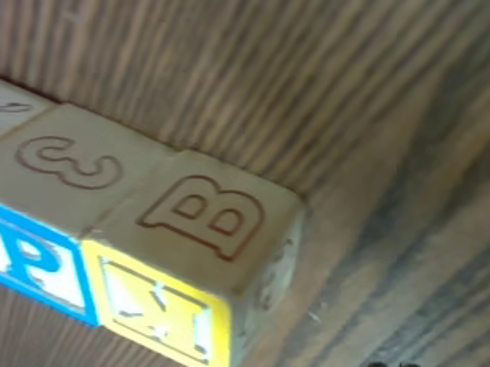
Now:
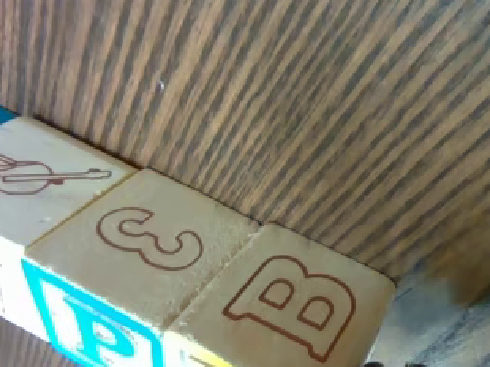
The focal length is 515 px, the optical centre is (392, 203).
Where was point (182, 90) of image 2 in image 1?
[91, 22]
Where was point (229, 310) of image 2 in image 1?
[144, 221]
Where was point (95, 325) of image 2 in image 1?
[20, 242]
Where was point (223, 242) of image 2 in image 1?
[141, 165]
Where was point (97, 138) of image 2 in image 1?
[16, 75]
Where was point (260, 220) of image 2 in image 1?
[177, 147]
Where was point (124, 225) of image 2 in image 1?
[43, 151]
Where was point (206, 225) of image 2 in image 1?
[125, 151]
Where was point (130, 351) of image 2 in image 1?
[55, 266]
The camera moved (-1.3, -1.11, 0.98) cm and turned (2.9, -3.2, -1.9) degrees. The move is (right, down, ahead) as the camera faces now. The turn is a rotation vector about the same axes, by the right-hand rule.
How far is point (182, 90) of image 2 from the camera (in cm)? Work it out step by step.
In image 1: (91, 22)
Lens distortion: small
Corrected for the turn = (91, 22) rotated by (-2.9, 3.2, 1.9) degrees = (138, 47)
Parallax in x = 138 - 182 = -44 px
Pixels from centre = 138 - 392 = -254 px
Depth = (focal length × move right - pixels from centre × move ahead) / parallax = (515 × (-1.3) - (-254) × 0.98) / (-44) = (-669.5 - (-248.92)) / (-44) = -420.58 / (-44) = 9.6 cm
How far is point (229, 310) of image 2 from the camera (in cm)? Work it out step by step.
In image 1: (144, 221)
Lens distortion: small
Corrected for the turn = (144, 221) rotated by (-2.9, 3.2, 1.9) degrees = (177, 239)
Parallax in y = 239 - 310 = -71 px
Pixels from centre = 239 - 203 = 36 px
Depth = (focal length × move down - pixels from centre × move ahead) / parallax = (515 × (-1.11) - 36 × 0.98) / (-71) = (-571.65 - 35.28) / (-71) = -606.93 / (-71) = 8.5 cm
